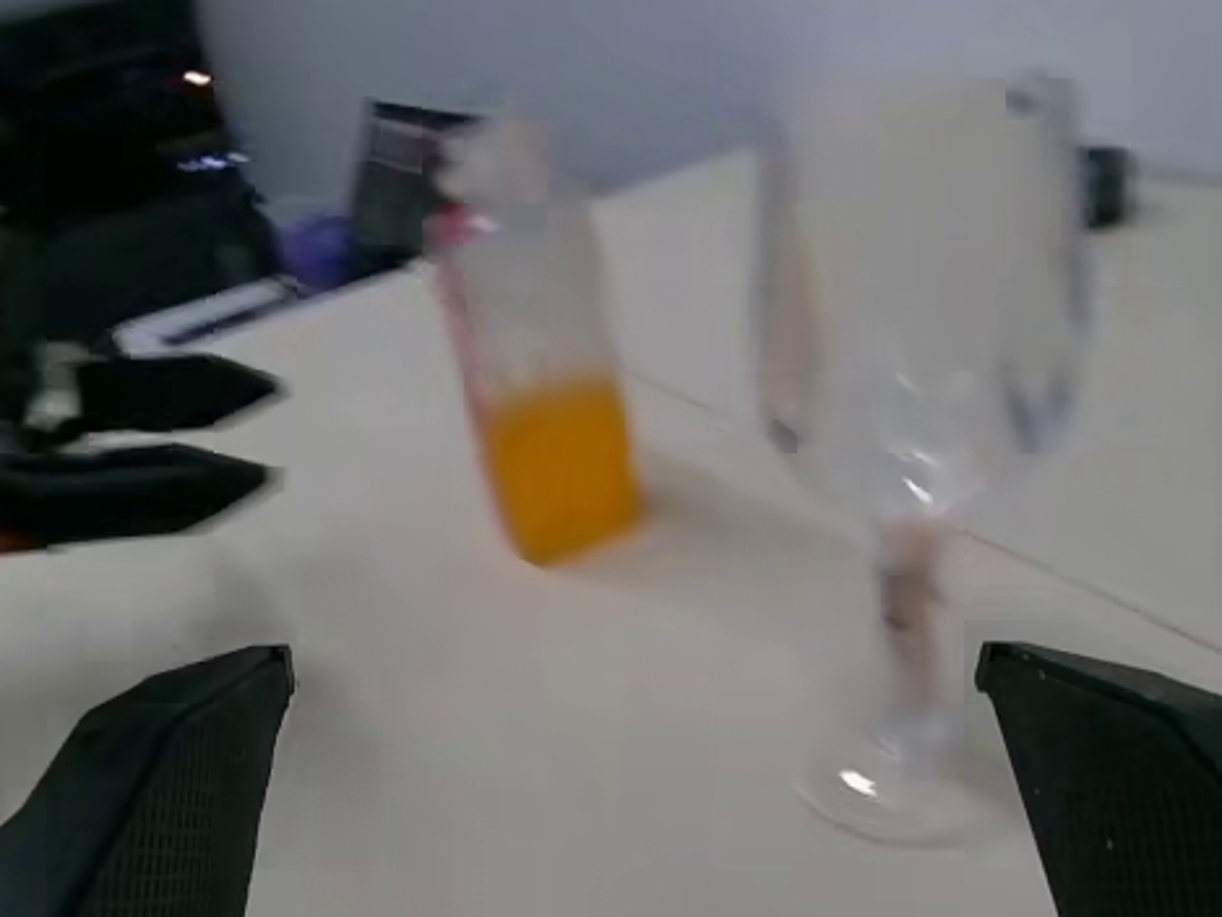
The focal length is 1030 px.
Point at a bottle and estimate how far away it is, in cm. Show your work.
Location: (514, 246)
Opposite edges: (484, 128), (589, 548)
Apparent span = √((589 − 484)² + (548 − 128)²) = 433 px
Actual span ≈ 15.8 cm
Distance from the camera = focal length × actual span ÷ apparent span = 1030 × 15.8 ÷ 433 = 37.6 cm
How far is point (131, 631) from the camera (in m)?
0.418
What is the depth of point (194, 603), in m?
0.426
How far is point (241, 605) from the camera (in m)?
0.419
